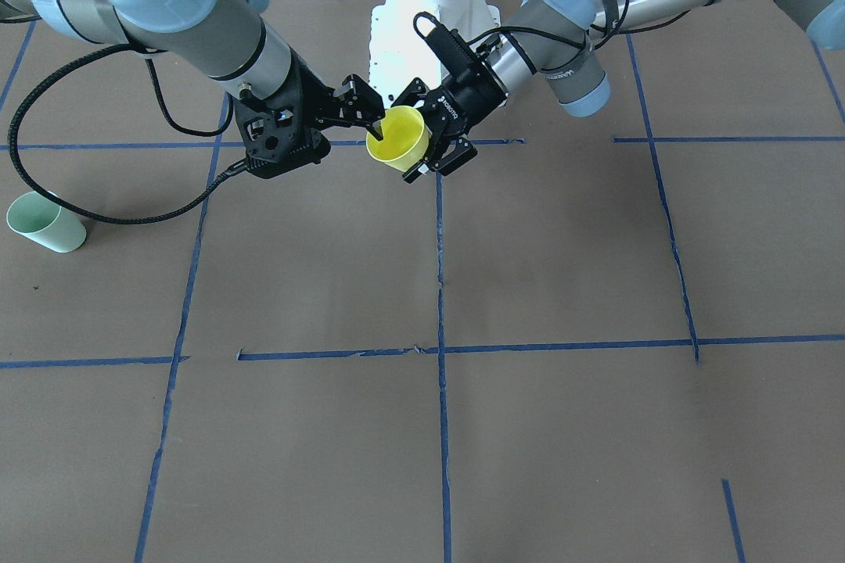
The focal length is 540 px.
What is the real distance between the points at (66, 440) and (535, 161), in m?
0.85
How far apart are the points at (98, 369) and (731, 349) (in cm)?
96.3
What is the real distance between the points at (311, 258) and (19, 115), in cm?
61.7
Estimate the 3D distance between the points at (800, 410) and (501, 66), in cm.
66.8
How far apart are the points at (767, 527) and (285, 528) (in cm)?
65.9
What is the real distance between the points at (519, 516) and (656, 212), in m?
0.56
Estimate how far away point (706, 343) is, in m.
0.85
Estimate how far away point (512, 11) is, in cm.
113.6
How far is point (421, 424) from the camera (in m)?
0.79
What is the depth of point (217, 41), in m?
0.45
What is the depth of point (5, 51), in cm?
102.5
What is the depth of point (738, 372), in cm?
84.1
